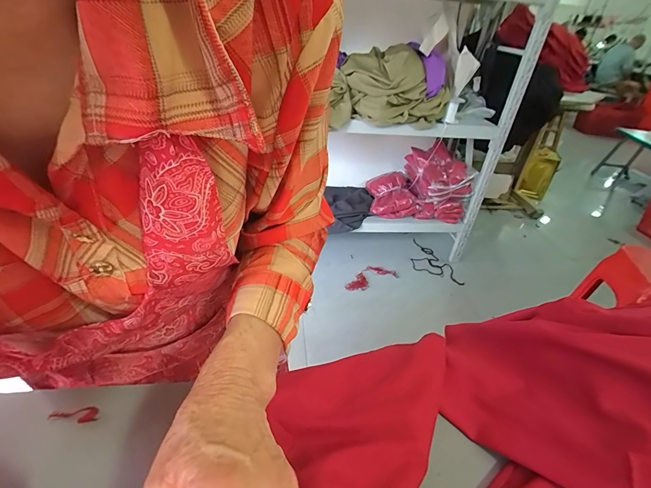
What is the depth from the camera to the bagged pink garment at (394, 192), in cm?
173.3
